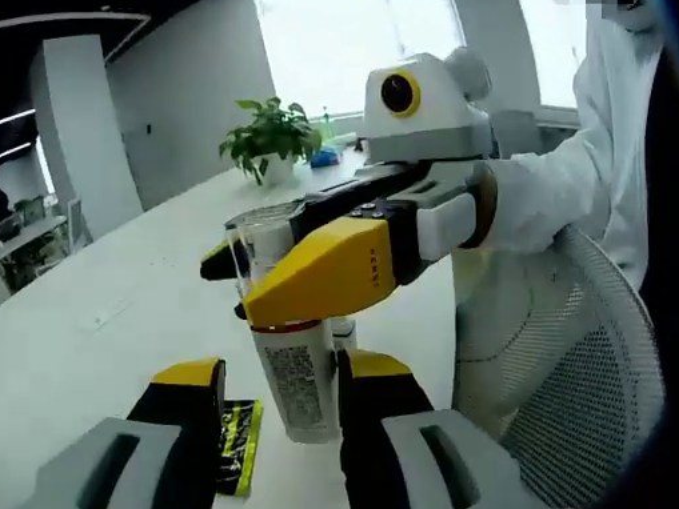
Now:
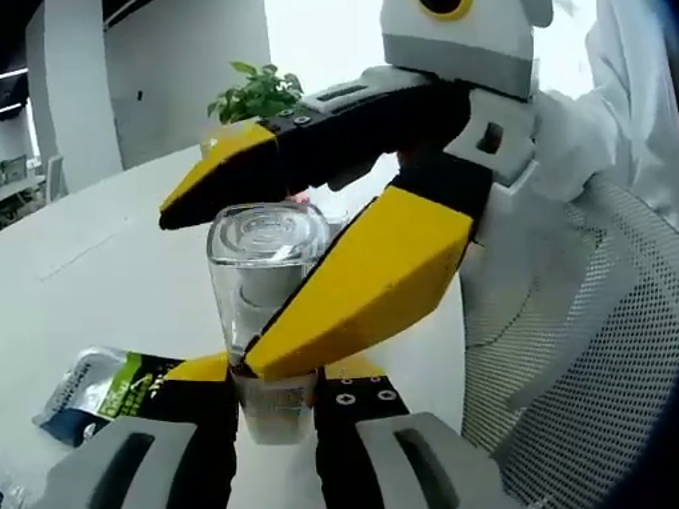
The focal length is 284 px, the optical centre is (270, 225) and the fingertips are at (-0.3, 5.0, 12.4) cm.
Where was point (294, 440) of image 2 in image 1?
[323, 439]
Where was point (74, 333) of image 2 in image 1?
[125, 382]
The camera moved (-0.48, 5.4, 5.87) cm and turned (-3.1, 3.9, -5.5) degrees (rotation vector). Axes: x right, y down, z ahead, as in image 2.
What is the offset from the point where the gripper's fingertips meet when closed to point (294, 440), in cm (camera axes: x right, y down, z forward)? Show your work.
Match in image 1: (323, 439)
Lens distortion: too large to triangulate
Depth by eye ≈ 10.4 cm
Right of the camera ≈ 1.1 cm
Down from the camera ≈ 10.0 cm
From the fingertips = (right, down, depth) − fingertips = (1.1, 10.0, 10.4) − (-0.3, 5.0, 12.4) = (1.4, 5.0, -2.0) cm
Between the fingers? no
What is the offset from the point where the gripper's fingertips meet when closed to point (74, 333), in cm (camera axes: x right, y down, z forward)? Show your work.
Match in image 1: (125, 382)
Lens distortion: too large to triangulate
Depth by eye ≈ 25.2 cm
Right of the camera ≈ -22.7 cm
Down from the camera ≈ 12.5 cm
From the fingertips = (right, down, depth) − fingertips = (-22.7, 12.5, 25.2) − (-0.3, 5.0, 12.4) = (-22.4, 7.5, 12.8) cm
Between the fingers? no
